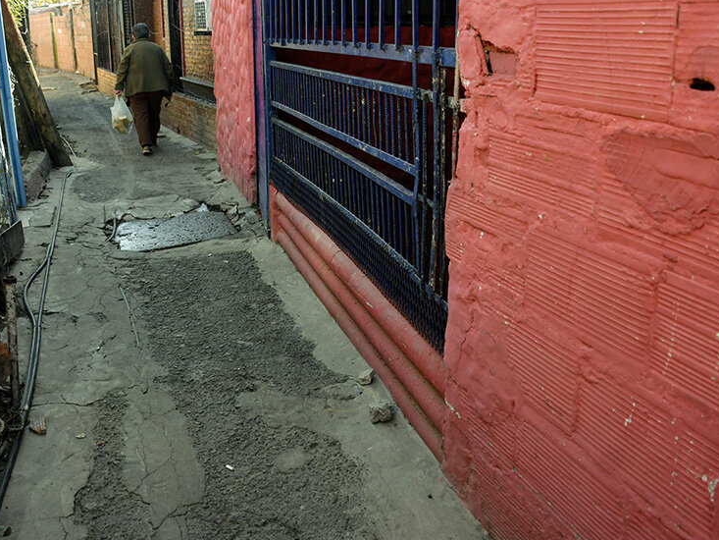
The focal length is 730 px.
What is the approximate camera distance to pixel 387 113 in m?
3.20

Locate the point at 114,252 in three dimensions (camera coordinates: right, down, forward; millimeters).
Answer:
(-1924, -135, 5668)

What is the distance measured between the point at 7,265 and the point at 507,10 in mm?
4180

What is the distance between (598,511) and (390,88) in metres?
1.89

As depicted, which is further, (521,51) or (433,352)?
(433,352)

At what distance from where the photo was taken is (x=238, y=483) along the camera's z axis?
113 inches

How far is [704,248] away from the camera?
4.76 feet

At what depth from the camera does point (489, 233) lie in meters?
2.26

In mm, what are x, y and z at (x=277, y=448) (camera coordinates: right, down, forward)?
(-350, 755, 3099)

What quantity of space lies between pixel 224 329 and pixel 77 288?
1274 millimetres

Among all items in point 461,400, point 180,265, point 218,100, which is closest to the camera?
point 461,400

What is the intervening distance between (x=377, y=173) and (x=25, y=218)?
14.0 ft

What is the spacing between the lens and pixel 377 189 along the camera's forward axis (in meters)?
3.53

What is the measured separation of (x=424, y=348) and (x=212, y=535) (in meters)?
1.12

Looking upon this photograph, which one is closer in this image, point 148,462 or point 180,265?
point 148,462

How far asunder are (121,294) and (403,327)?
91.7 inches

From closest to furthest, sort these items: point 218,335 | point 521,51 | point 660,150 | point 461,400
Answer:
1. point 660,150
2. point 521,51
3. point 461,400
4. point 218,335

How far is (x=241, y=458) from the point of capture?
119 inches

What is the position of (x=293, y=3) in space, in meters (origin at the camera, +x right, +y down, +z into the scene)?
(-0.42, -1.68, 4.57)

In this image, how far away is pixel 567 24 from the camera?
1762 millimetres

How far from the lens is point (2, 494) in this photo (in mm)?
2715

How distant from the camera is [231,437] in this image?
3.17 m

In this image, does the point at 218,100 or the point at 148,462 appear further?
the point at 218,100
